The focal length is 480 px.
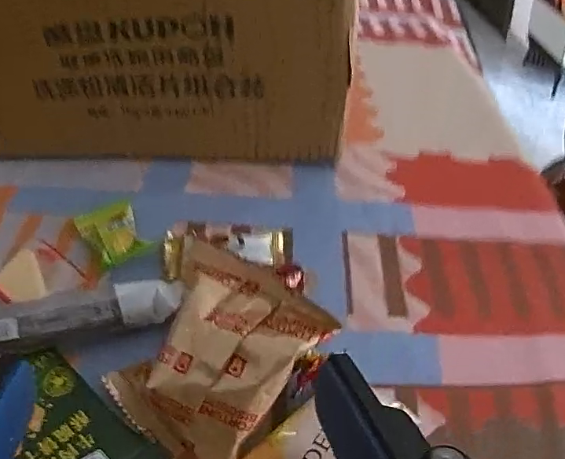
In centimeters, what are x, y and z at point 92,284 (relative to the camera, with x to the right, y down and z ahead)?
(-8.9, 2.7, 21.5)

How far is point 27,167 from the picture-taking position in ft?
0.908

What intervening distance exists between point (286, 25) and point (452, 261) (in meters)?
0.142

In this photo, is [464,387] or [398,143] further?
[398,143]

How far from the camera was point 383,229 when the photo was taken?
252 millimetres

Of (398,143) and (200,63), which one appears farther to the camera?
(398,143)

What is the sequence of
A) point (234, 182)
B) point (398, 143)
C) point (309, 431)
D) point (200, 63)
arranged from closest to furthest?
point (309, 431), point (200, 63), point (234, 182), point (398, 143)

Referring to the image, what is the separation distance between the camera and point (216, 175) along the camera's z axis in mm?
278

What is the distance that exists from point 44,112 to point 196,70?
97mm

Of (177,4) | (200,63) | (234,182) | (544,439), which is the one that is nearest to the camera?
(544,439)

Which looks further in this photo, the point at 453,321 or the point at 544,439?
the point at 453,321

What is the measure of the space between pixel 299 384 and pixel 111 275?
0.108m

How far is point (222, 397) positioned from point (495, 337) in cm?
13.4

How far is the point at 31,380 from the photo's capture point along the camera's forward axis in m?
0.102

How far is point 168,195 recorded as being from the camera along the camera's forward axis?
0.863 ft

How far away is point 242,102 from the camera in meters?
0.254

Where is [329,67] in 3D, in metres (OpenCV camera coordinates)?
(0.026, -0.082, 0.239)

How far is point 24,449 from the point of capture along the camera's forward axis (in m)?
0.143

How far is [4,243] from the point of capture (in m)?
0.229

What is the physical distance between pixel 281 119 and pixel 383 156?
2.98 inches

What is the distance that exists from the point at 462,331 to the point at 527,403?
0.046 metres

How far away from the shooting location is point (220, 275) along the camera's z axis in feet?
0.549

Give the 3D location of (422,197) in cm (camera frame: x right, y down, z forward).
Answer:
(8.2, -1.8, 27.4)
